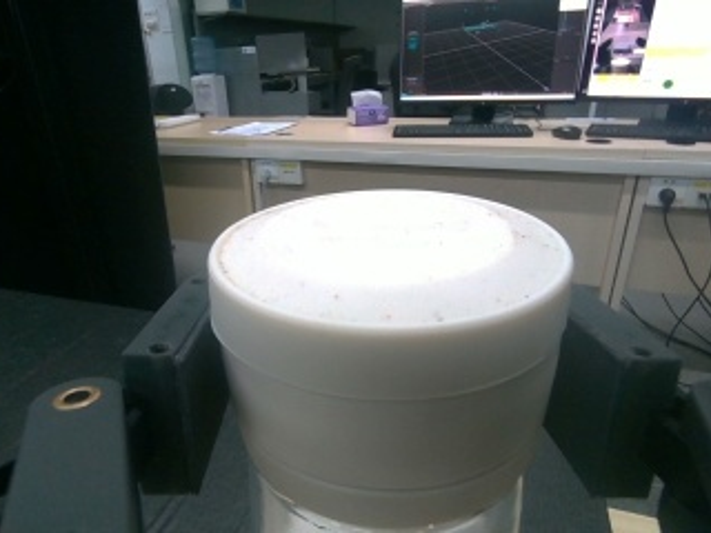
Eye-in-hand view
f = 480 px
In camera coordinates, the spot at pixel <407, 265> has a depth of 0.07 meters.
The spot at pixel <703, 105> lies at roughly 1.42 meters from the camera.
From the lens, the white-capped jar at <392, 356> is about 0.05 meters away.
